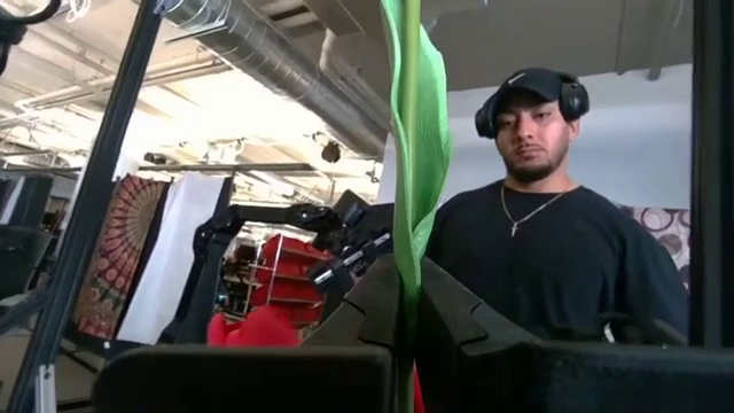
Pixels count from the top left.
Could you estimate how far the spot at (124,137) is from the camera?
73.7 cm
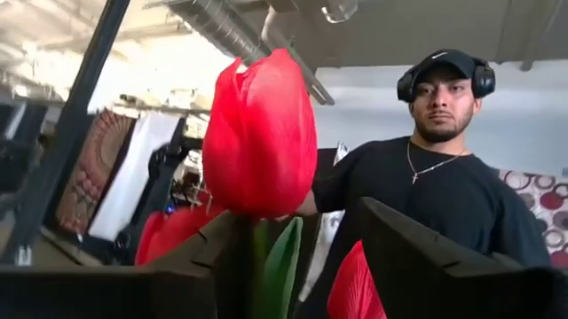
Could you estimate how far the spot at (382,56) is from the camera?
328.2 cm
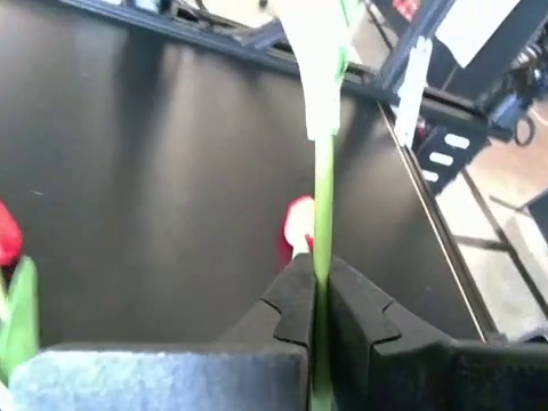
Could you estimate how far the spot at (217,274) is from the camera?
28.0 cm
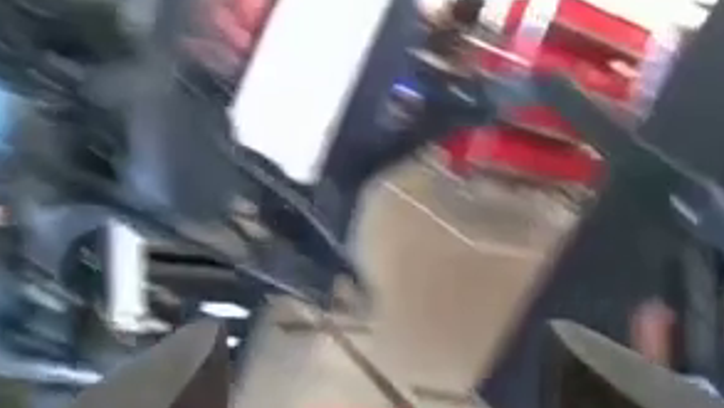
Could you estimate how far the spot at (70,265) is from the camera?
37.6 cm
